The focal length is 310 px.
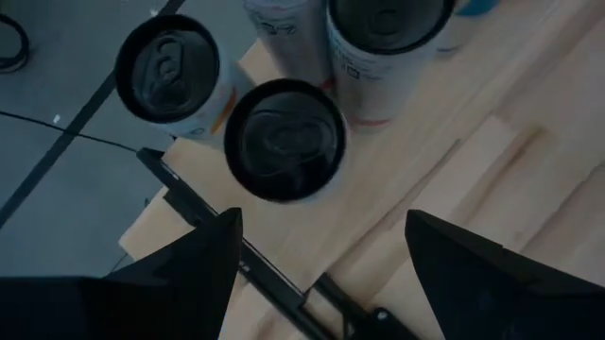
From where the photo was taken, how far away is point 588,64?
389mm

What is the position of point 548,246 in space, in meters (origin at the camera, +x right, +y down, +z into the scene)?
(0.308, 0.093, 0.381)

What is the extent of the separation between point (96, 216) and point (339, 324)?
1.439 metres

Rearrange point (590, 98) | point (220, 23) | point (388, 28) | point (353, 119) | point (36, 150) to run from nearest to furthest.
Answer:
1. point (388, 28)
2. point (353, 119)
3. point (590, 98)
4. point (220, 23)
5. point (36, 150)

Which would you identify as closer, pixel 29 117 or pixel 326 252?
pixel 326 252

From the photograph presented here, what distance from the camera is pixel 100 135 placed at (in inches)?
56.80

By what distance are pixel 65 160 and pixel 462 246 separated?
183.7 cm

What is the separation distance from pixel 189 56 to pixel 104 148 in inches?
61.80

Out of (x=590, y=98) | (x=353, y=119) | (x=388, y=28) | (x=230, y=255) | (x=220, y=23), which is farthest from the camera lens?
(x=220, y=23)

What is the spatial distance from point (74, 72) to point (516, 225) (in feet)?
6.106

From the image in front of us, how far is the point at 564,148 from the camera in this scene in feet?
1.268

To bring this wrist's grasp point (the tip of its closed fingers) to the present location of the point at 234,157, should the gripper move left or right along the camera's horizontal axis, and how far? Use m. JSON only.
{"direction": "left", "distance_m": 0.041}

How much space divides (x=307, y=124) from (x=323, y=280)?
32.4cm

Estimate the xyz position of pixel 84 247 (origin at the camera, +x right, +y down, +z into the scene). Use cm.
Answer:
(-103.5, 35.3, 142.6)

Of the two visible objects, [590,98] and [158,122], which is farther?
[590,98]

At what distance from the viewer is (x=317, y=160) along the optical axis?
0.130m

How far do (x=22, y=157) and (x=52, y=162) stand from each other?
182 millimetres

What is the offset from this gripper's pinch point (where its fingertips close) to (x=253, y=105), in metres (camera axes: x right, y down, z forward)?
(-0.032, -0.049, 0.026)

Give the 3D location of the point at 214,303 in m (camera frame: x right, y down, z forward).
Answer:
(-0.023, 0.034, 0.079)

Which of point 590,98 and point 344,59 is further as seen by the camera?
point 590,98

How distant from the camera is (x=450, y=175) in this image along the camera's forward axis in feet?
1.332

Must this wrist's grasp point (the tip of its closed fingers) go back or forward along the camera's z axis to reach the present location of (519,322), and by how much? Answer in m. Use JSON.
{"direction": "back", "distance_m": 0.050}

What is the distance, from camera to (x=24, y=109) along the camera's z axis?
1519 mm

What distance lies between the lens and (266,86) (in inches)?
5.31

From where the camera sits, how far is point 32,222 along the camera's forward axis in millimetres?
1479

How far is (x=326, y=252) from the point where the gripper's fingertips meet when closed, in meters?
0.182

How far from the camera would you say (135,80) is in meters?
0.149
